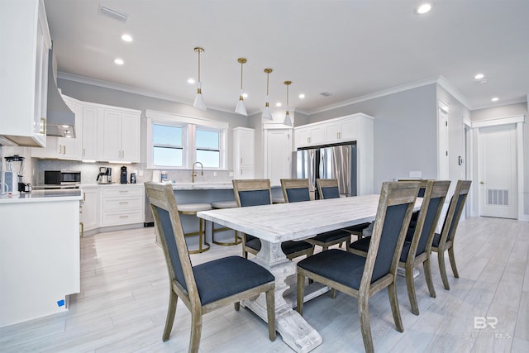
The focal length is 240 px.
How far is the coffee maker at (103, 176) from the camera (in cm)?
439.5
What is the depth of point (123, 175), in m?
4.535
